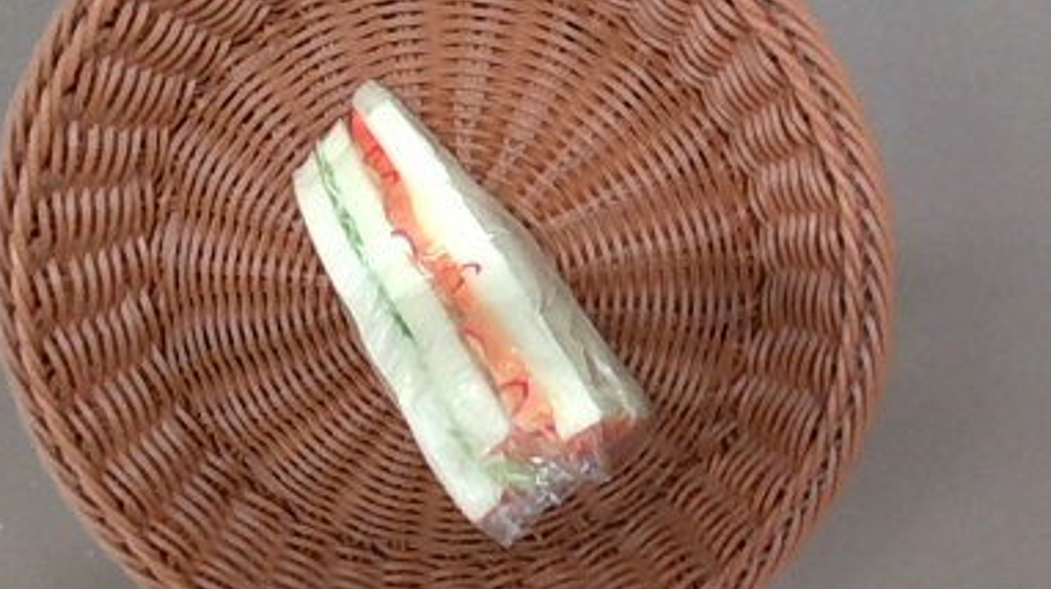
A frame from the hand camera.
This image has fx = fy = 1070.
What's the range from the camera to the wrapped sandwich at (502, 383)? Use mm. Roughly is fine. It's 287 millimetres away.
